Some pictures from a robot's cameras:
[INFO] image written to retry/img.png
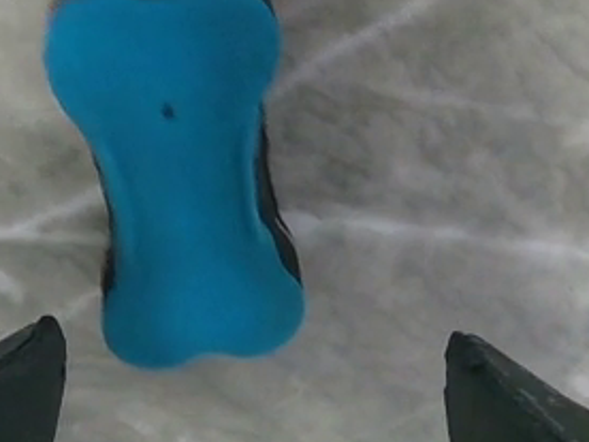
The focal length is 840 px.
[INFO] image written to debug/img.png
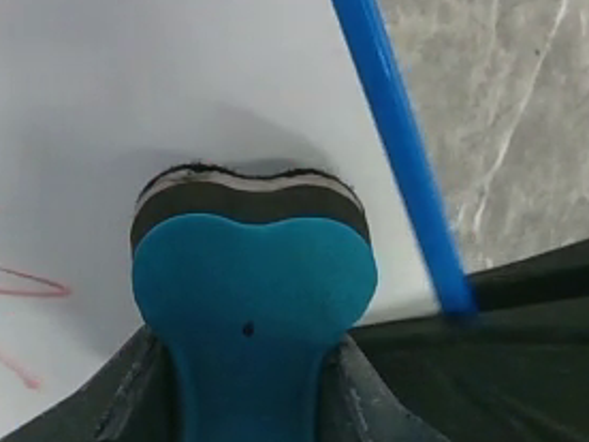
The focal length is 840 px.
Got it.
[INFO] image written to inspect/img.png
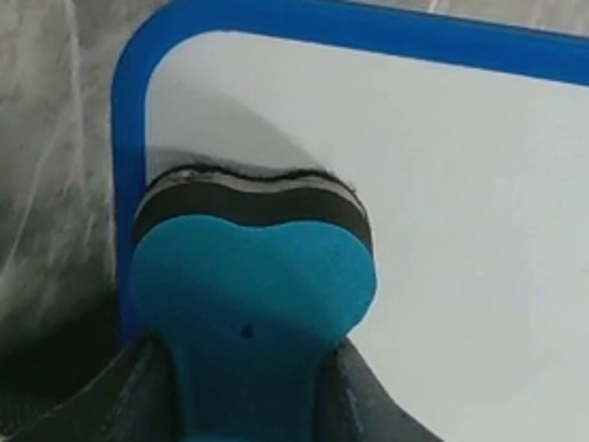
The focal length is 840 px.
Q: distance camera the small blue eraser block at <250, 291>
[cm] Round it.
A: 13
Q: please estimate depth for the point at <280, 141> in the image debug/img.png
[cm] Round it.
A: 15
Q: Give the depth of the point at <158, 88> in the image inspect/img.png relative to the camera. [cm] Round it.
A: 13
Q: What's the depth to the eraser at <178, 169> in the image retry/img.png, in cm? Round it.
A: 14
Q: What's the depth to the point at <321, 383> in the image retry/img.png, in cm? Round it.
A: 19
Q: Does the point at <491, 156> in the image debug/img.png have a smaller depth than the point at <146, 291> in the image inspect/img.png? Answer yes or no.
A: no
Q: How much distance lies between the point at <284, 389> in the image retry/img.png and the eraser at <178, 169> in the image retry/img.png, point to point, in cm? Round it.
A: 7
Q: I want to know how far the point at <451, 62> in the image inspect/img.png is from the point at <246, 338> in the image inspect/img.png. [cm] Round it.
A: 5
